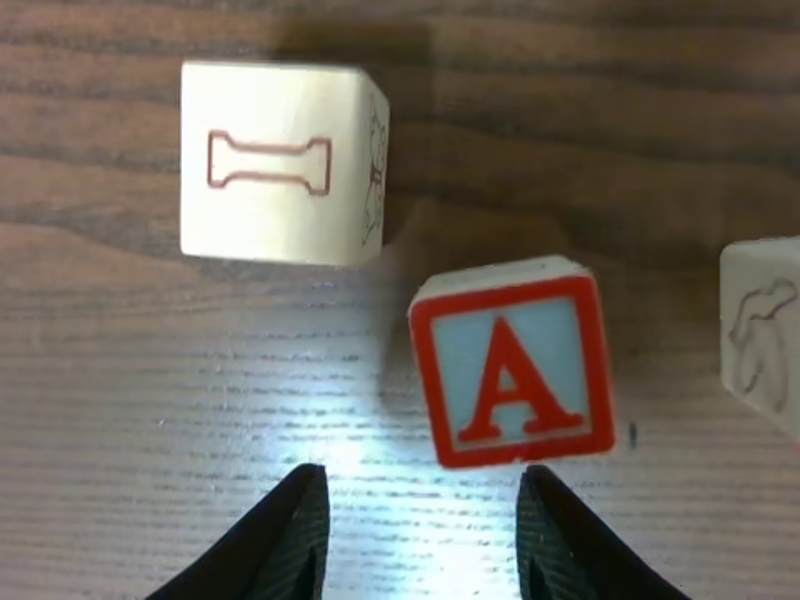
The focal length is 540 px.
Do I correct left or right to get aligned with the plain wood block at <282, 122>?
Left
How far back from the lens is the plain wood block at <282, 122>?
3.3 inches
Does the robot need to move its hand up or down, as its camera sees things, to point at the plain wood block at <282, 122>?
Up
